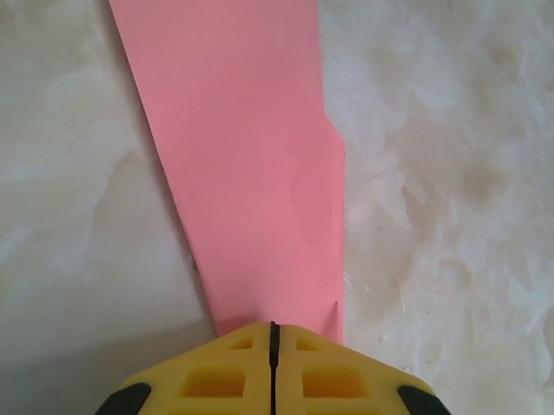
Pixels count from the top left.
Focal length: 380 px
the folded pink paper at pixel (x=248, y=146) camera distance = 100 mm
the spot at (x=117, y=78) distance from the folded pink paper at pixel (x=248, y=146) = 35 mm
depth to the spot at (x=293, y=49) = 113 mm
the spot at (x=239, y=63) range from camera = 102 mm
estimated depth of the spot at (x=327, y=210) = 110 mm
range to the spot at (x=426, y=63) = 148 mm
